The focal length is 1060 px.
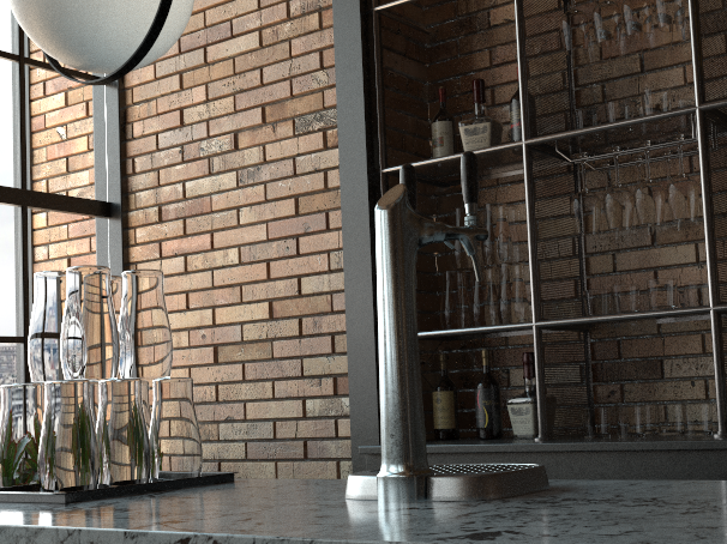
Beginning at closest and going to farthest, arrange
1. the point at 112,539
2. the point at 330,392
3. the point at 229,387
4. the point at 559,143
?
the point at 112,539 → the point at 559,143 → the point at 330,392 → the point at 229,387

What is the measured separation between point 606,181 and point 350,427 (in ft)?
3.87

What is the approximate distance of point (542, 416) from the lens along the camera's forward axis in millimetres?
3203

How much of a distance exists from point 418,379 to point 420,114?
99.0 inches

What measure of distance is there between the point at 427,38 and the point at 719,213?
1.48 meters

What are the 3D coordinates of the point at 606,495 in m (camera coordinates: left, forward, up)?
(-0.34, 1.45, -0.31)

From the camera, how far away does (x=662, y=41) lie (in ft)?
10.7

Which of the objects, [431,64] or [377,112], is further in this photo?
[431,64]

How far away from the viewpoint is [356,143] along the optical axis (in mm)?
3665

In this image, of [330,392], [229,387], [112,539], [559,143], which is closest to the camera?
[112,539]

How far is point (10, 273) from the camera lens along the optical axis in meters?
4.04

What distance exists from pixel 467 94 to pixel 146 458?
2.31 meters

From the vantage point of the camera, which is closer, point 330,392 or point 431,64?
point 330,392

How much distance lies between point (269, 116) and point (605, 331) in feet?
4.77

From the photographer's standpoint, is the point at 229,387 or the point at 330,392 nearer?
the point at 330,392

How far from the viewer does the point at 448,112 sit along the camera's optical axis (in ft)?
12.2

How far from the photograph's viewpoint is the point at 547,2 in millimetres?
3556

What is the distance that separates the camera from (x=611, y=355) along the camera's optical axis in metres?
3.47

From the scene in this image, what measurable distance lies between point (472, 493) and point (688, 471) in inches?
59.4

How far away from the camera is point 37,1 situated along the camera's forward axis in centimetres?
189

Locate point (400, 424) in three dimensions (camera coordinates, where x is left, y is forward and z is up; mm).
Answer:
(-53, 1525, -220)

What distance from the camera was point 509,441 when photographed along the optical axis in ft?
10.6

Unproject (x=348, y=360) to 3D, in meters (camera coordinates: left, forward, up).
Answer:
(0.05, 3.62, -0.30)
